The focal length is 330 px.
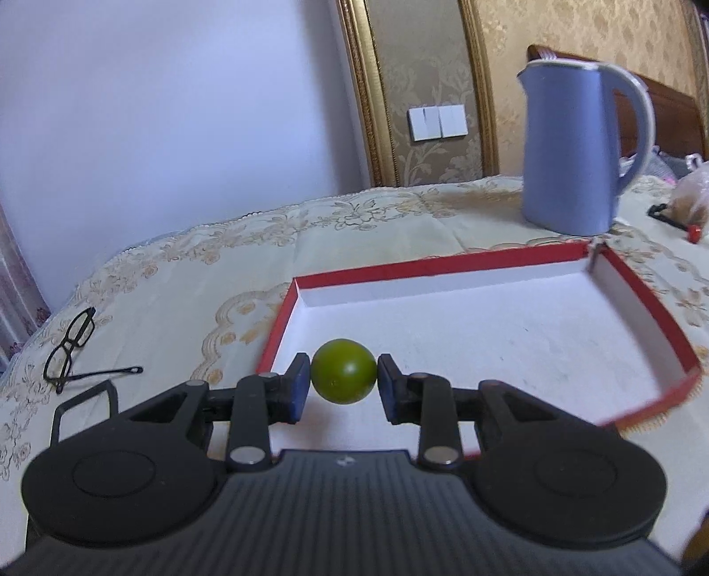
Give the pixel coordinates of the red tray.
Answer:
[647, 306]

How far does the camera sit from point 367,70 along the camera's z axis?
69.9 cm

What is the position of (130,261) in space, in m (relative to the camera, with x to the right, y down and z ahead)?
(-0.433, -0.038, 0.565)

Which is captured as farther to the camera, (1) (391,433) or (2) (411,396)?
(1) (391,433)

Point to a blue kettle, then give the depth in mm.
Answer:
(581, 151), 308 mm

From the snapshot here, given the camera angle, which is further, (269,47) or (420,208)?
(269,47)

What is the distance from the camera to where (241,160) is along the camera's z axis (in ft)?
2.757

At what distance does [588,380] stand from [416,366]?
0.133 meters

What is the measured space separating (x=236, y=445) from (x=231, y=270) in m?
0.397

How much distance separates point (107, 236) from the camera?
2.705 ft

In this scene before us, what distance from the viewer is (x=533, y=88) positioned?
12.84 inches

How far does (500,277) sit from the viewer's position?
29.3 centimetres

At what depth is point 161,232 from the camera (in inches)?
34.21

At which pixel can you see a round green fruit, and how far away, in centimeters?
(344, 371), 14.7 centimeters

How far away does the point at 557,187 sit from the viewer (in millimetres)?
352

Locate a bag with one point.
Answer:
(689,202)

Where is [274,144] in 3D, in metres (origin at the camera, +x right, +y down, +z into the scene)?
(-0.193, -0.373, 0.843)

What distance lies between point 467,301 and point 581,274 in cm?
13.5

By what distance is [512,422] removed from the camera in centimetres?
6.7

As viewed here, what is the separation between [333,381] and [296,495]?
100 mm

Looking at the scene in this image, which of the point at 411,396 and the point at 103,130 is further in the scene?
the point at 103,130
